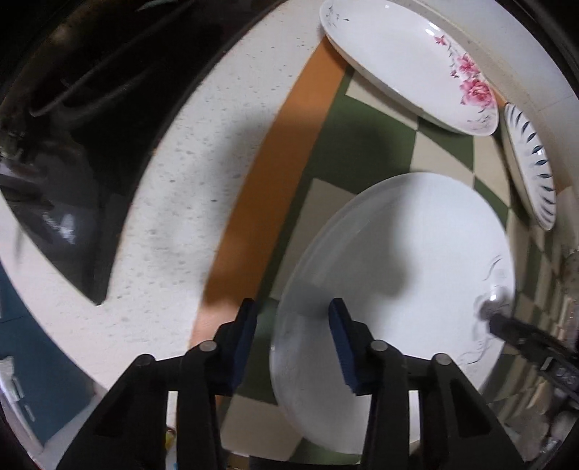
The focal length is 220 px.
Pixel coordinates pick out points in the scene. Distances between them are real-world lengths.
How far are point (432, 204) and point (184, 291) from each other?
0.587 feet

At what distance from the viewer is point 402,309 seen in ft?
0.433

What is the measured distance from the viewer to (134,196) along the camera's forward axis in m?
0.137

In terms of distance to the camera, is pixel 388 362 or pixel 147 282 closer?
pixel 388 362

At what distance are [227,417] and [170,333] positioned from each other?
8.6cm

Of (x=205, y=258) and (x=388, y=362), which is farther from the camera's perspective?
(x=205, y=258)

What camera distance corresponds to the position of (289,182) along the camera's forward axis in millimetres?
147

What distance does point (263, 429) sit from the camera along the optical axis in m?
0.143

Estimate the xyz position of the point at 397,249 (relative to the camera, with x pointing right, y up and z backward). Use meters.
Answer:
(0.065, -0.002, -0.129)

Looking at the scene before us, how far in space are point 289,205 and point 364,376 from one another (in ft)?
0.369

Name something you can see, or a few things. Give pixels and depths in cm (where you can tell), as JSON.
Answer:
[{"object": "pink-flowered plate", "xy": [409, 62]}, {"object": "big white plate", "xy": [398, 275], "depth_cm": 13.1}, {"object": "checked cloth", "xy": [362, 145], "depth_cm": 15.1}]

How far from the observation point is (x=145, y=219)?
13.9 cm

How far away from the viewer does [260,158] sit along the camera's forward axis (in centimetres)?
14.5

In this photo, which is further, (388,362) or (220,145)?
(220,145)

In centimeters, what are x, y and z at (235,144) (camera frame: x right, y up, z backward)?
(-4.2, 7.3, -14.4)

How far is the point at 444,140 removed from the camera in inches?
6.23

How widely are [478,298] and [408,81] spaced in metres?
0.216

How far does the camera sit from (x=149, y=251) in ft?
0.458
